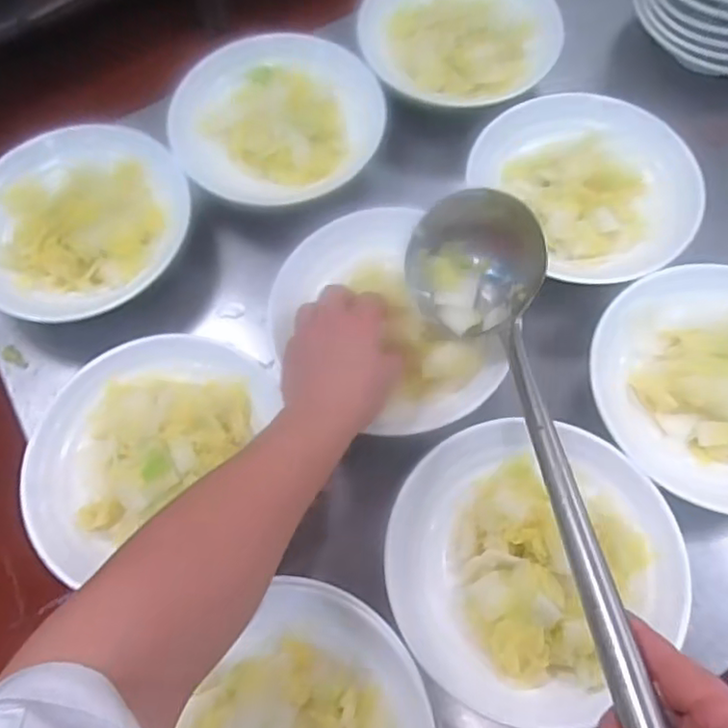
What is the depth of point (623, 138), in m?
0.586
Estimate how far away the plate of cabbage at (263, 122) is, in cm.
65.2
